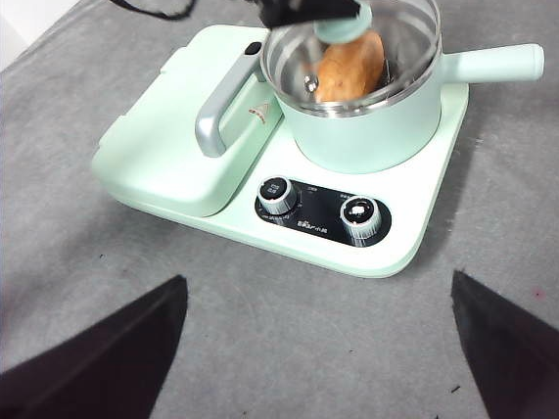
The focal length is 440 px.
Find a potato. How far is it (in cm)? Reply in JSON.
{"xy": [349, 67], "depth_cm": 39.0}
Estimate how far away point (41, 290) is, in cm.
48.9
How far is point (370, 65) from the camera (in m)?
0.399
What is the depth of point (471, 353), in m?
0.109
